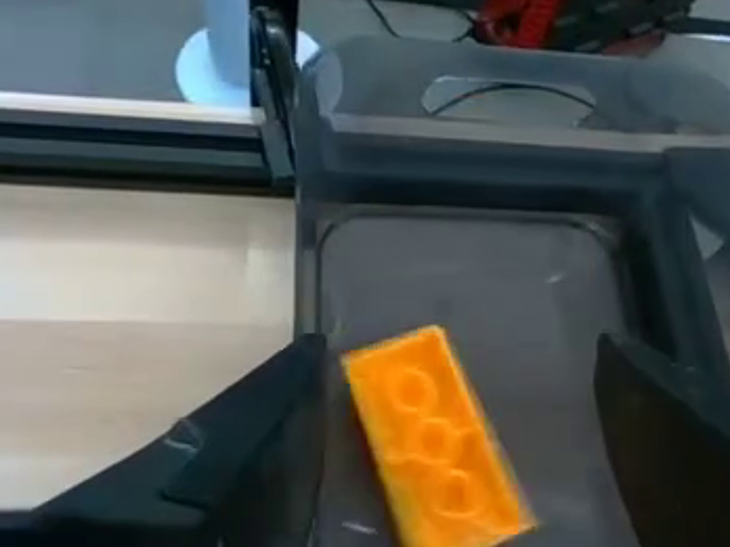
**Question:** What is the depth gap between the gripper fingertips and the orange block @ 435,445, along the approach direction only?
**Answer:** 6.4 centimeters.

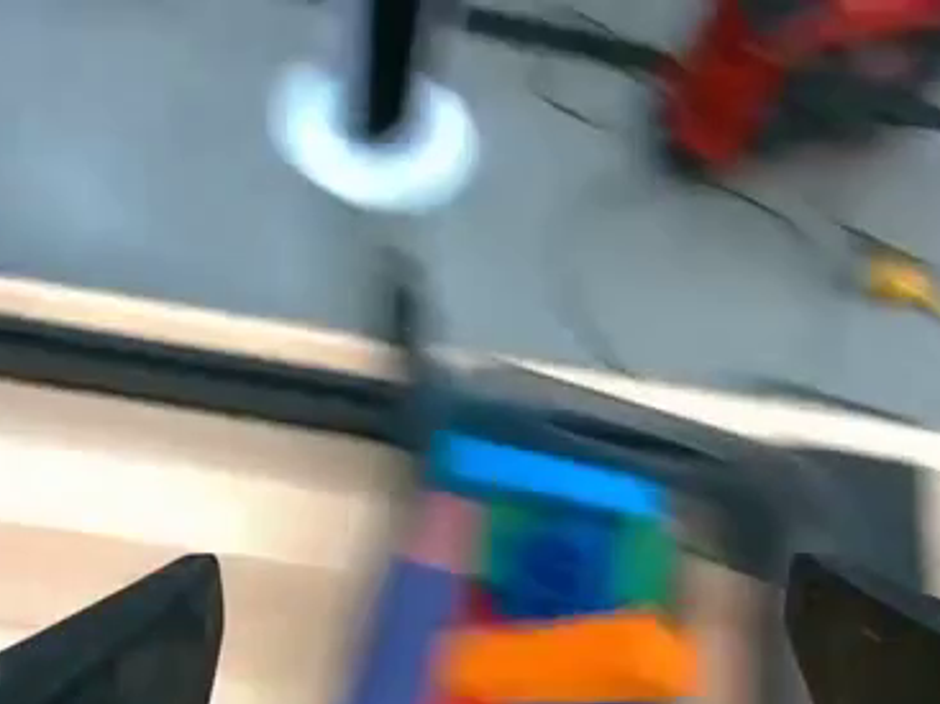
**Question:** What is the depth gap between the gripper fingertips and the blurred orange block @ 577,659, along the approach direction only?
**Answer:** 12.4 centimeters.

